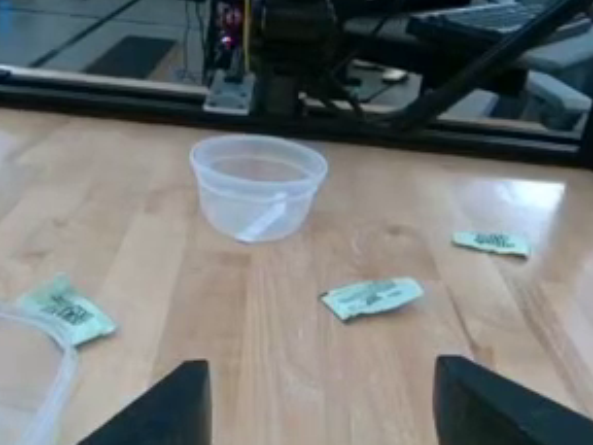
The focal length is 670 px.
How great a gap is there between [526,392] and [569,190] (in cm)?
66.4

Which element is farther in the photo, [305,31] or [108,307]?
[305,31]

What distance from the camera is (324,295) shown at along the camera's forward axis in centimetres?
45.3

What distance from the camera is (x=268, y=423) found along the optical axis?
0.333 meters

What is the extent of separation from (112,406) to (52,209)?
9.57 inches

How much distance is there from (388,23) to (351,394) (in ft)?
2.564

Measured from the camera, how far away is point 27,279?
42.7cm

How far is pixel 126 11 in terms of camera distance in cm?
429.6

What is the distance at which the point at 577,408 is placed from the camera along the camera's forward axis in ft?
1.235

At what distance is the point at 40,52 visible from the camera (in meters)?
3.356

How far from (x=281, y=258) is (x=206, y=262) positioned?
56mm

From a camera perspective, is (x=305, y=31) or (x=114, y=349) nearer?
(x=114, y=349)

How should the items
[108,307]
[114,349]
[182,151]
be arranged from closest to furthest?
[114,349], [108,307], [182,151]

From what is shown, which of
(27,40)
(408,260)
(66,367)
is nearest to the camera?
(66,367)

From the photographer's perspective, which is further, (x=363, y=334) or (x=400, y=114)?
(x=400, y=114)

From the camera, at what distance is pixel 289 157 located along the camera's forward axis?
56.0 centimetres

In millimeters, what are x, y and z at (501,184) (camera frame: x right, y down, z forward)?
(206, -38, 693)

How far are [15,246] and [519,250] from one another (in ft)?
1.293

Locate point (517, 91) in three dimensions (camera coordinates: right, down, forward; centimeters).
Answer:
(33.5, -19.8, 104.8)

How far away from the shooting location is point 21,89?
0.746 metres

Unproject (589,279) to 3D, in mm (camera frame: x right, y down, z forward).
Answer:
(226, 44, 527)

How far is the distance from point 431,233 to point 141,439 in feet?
1.664

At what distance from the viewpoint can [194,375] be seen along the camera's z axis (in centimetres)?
9.6
